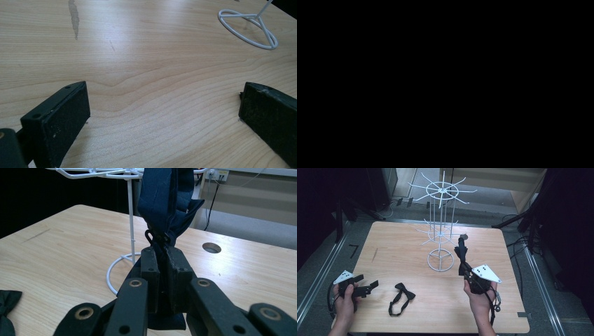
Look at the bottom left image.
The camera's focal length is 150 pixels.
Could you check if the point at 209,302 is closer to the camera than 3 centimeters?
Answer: nope
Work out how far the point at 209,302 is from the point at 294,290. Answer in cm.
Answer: 36.7 centimeters
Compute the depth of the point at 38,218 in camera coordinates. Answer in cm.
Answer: 106.8 centimeters
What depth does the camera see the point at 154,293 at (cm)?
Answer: 7.6 centimeters
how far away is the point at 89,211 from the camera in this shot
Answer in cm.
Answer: 57.7 centimeters
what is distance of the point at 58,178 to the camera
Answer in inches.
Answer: 43.6 inches
